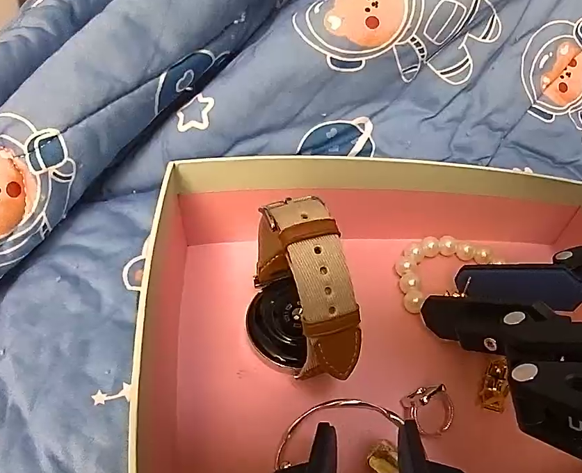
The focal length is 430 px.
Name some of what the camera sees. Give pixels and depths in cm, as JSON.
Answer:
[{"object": "open pink-lined box", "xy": [146, 343], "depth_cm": 11.3}, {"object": "blue astronaut-bear quilt", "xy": [22, 307], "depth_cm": 15.8}]

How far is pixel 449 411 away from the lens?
143 mm

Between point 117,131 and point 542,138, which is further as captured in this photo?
point 542,138

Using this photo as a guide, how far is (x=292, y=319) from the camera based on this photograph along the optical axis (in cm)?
15.8

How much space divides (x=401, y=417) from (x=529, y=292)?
6.8cm

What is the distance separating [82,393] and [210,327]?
0.190 feet

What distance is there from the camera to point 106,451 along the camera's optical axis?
12.6 centimetres

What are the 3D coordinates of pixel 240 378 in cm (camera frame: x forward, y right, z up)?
(15.2, -2.0, -5.2)

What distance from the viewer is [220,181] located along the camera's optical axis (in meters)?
0.17

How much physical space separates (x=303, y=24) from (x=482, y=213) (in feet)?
0.43

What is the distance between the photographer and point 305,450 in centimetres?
13.5

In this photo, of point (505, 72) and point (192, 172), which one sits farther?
point (505, 72)

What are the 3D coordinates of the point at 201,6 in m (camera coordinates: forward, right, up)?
(0.179, -0.046, 0.110)

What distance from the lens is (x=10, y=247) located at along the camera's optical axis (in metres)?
0.16

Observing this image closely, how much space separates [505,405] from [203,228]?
0.489 feet

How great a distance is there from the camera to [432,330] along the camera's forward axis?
157 millimetres

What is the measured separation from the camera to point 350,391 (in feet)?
0.49

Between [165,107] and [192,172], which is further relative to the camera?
[165,107]
